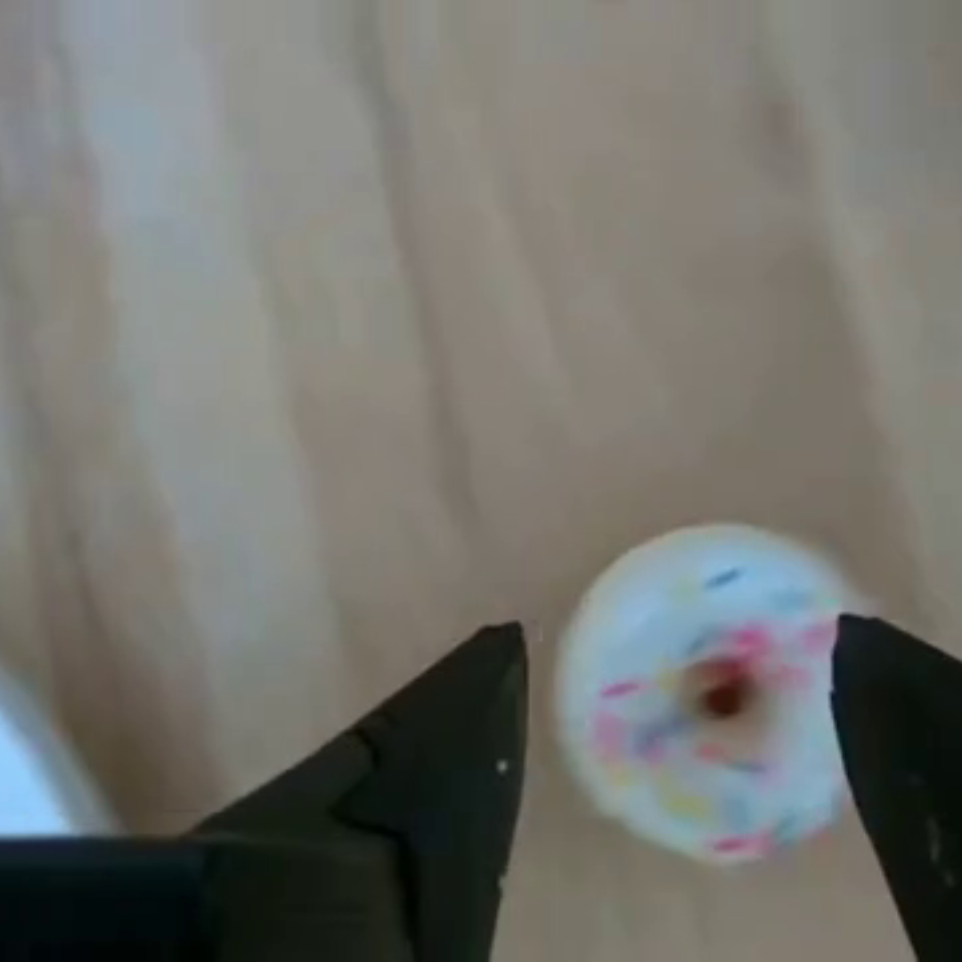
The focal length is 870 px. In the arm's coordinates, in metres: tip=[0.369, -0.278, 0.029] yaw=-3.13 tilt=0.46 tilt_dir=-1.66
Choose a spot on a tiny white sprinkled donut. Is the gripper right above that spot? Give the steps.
Tiny white sprinkled donut: pixel (701, 749)
Where the gripper would land: (654, 632)
Gap right in the image ≈ 0.007 m
Gap up in the image ≈ -0.017 m
Image right, in the arm's axes = (cos(yaw), sin(yaw)) = (cos(-3.13), sin(-3.13)) = (-1.000, -0.012)
Image up, in the arm's axes = (-sin(yaw), cos(yaw)) = (0.012, -1.000)
Move = gap right × image right + gap up × image up = 0.007 × (-1.000, -0.012) + (-0.017) × (0.012, -1.000) = (-0.007, 0.017) m
Target = tip + move = (0.369, -0.278) + (-0.007, 0.017) = (0.362, -0.261) m
Distance to move = √((-0.007)² + 0.017²) = 0.018 m
Lined up (within 0.02 m)? 0.018 < 0.02, so yes
